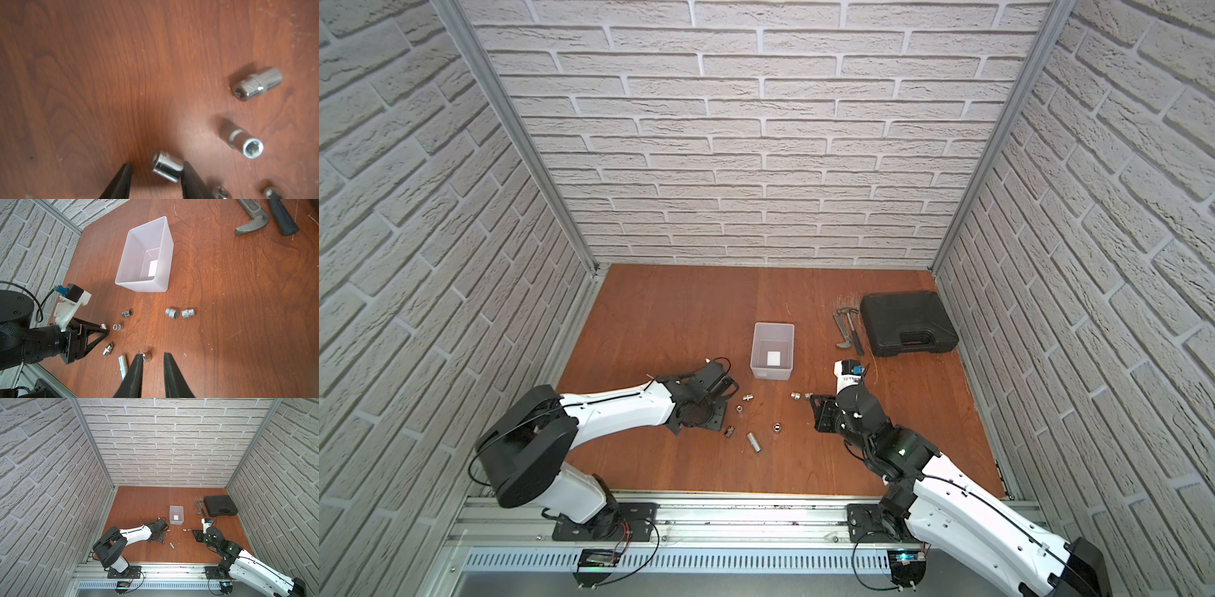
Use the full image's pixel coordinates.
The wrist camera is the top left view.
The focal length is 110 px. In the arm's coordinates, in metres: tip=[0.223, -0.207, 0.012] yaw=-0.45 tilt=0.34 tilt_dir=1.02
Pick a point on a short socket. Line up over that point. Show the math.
Short socket: at (168, 165)
Going straight down, the gripper lands at: (157, 164)
Error right in the image ≈ 0.009 m
Error up in the image ≈ 0.004 m
Image right, in the arm's axes = (cos(yaw), sin(yaw)) = (cos(-0.45), sin(-0.45)) = (0.900, -0.435)
Image up, in the arm's axes = (-sin(yaw), cos(yaw)) = (0.435, 0.900)
Move = error right * image right + error up * image up = 0.009 * (0.900, -0.435) + 0.004 * (0.435, 0.900) = (0.010, 0.000) m
New position = tip + move = (0.223, -0.207) + (0.010, 0.000) = (0.233, -0.207) m
Length of the move = sqrt(0.010^2 + 0.000^2) = 0.010 m
Lined up before moving (within 0.02 m)? 0.010 < 0.02, so yes
